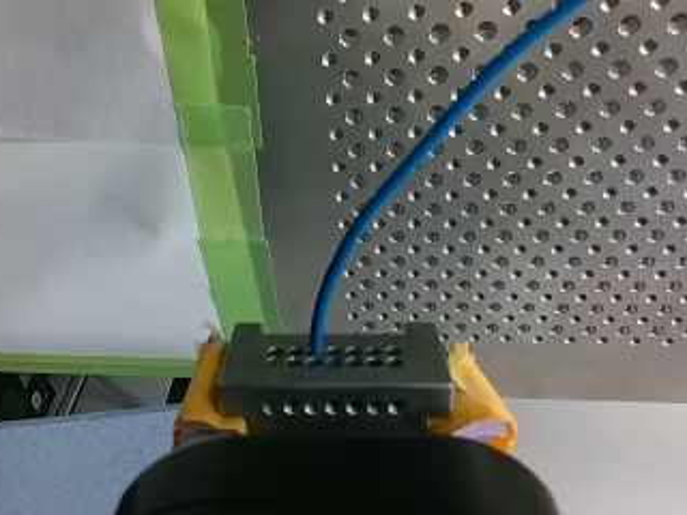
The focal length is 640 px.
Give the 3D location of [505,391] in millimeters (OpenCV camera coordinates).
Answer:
(118, 98, 473)

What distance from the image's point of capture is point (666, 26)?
28.4 cm

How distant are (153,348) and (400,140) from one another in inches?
10.22

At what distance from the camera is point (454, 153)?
13.19 inches

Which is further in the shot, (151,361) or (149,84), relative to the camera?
(151,361)

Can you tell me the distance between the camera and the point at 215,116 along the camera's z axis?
0.331 metres

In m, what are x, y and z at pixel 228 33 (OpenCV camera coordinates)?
(-0.053, -0.103, 0.300)

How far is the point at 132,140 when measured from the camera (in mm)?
348

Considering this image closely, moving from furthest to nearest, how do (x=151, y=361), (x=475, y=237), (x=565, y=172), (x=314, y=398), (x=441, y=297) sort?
(x=151, y=361)
(x=441, y=297)
(x=475, y=237)
(x=565, y=172)
(x=314, y=398)

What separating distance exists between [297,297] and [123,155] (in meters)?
0.139

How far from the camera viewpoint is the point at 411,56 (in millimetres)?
304

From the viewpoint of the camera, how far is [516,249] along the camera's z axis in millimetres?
380

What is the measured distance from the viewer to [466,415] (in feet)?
0.374

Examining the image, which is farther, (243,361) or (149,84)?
(149,84)

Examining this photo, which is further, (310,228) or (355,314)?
(355,314)

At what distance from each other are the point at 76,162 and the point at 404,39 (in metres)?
0.196

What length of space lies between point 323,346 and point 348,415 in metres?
0.014

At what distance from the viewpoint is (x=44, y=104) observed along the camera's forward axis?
341 mm

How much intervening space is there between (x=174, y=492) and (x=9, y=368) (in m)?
0.513

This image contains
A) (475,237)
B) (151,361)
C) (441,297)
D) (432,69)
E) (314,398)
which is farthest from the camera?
(151,361)

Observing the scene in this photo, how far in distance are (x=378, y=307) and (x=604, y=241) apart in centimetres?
14.0

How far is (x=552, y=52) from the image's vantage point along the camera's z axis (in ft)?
0.977

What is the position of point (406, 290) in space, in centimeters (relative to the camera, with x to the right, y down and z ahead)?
(4.0, 2.1, 40.9)
